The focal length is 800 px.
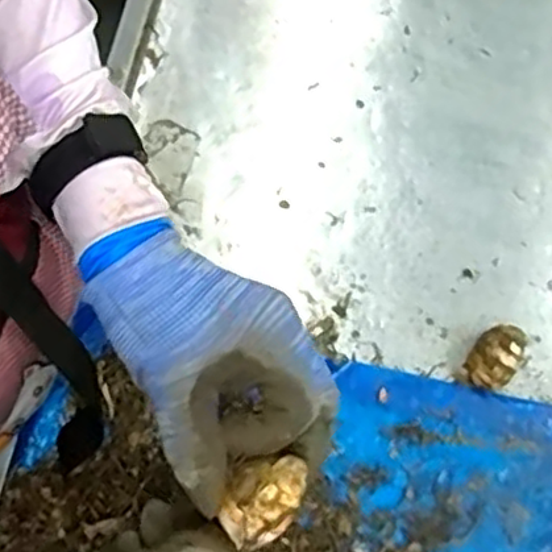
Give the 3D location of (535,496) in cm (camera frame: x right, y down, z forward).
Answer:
(18.2, 15.3, 59.4)

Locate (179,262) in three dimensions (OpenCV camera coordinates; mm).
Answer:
(-48, -7, 394)

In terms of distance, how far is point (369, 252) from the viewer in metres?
0.625

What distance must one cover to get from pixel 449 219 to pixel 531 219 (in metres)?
0.065

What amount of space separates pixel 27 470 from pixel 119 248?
249mm

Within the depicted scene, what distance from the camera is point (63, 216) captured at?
40.8 cm

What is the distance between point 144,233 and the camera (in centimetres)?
39.6

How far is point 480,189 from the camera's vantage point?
0.642 metres

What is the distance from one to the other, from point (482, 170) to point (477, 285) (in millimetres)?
95

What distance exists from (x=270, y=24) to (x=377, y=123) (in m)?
0.124

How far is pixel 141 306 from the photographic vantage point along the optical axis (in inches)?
15.01

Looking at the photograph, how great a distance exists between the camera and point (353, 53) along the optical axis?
658 millimetres

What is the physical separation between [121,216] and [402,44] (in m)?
0.364

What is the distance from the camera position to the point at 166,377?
37.6 centimetres

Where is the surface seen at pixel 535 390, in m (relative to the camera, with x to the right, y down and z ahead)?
(0.190, 0.082, 0.611)

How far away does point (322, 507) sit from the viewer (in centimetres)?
57.8

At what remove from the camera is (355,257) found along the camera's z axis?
2.044ft
